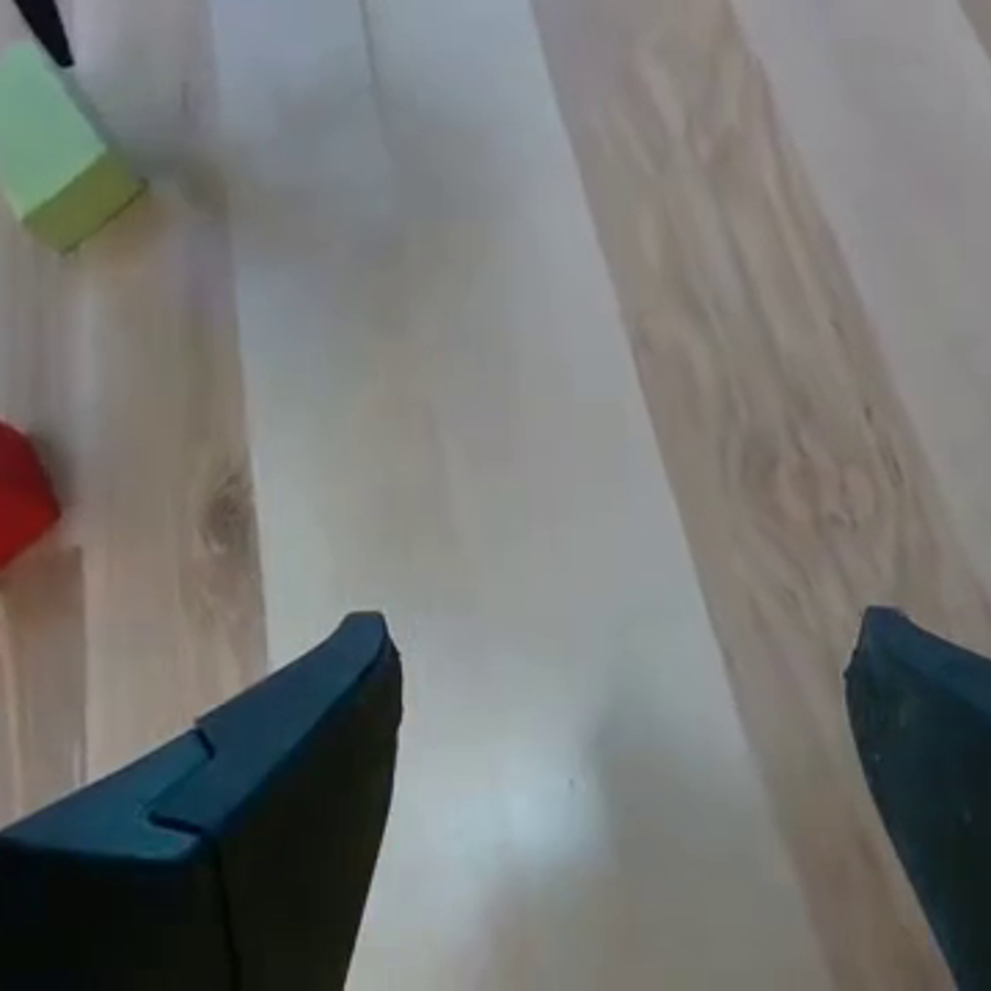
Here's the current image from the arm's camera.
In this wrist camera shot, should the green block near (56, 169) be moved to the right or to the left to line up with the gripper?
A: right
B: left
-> A
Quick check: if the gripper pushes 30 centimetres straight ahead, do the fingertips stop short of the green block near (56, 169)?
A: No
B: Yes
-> A
